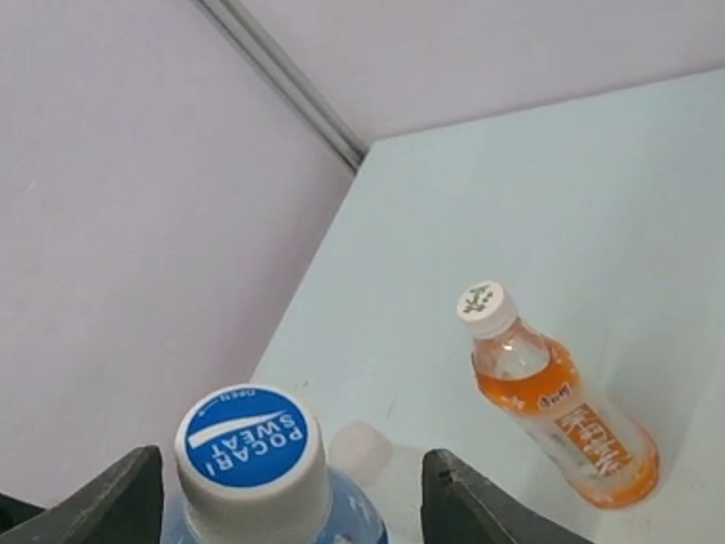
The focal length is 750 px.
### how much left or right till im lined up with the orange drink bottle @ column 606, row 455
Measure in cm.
20.0 cm to the right

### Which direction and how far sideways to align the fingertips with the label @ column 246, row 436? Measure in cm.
0.9 cm to the left

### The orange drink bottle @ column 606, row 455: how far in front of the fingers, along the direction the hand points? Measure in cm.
approximately 18.2 cm

